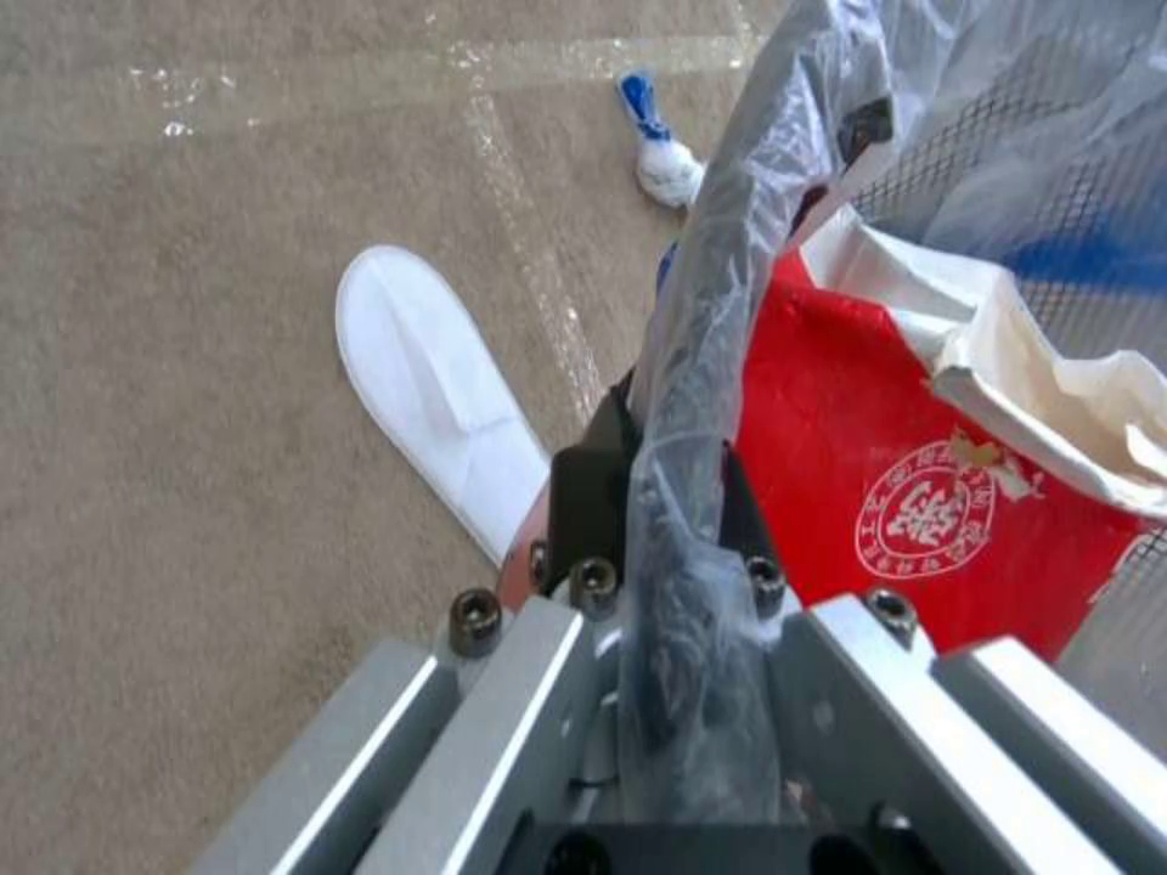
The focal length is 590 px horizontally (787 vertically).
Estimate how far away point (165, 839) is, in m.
0.33
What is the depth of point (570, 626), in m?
0.08
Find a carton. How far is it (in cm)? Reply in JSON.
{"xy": [898, 489], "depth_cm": 15.4}
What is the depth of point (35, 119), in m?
0.38
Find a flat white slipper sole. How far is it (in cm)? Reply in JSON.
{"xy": [432, 391], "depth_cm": 47.6}
